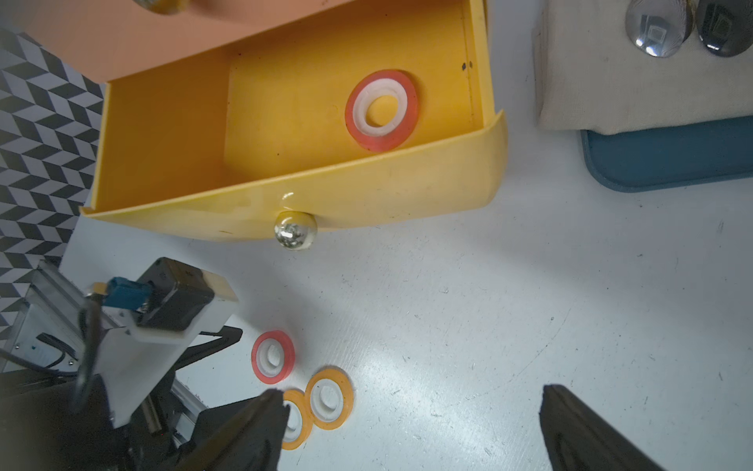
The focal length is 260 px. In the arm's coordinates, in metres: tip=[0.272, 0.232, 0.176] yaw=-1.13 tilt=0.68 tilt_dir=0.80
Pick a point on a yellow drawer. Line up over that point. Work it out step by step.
Yellow drawer: at (163, 122)
Going straight down, the gripper lands at: (444, 330)
Gap right in the picture: about -0.180 m
Gap up in the picture: about 0.145 m
Picture right, in the arm's axes = (cos(yaw), sin(yaw)) = (cos(-1.13), sin(-1.13)) = (0.427, -0.904)
Picture up, in the arm's axes = (-sin(yaw), cos(yaw)) = (0.904, 0.427)
Move = gap right * picture right + gap up * picture up = -0.180 * (0.427, -0.904) + 0.145 * (0.904, 0.427) = (0.054, 0.225) m
New position = tip + move = (0.272, 0.232) + (0.054, 0.225) = (0.326, 0.457) m
Distance to move = sqrt(0.054^2 + 0.225^2) = 0.231 m
Lined up already (within 0.02 m)? 0.231 >= 0.02, so no
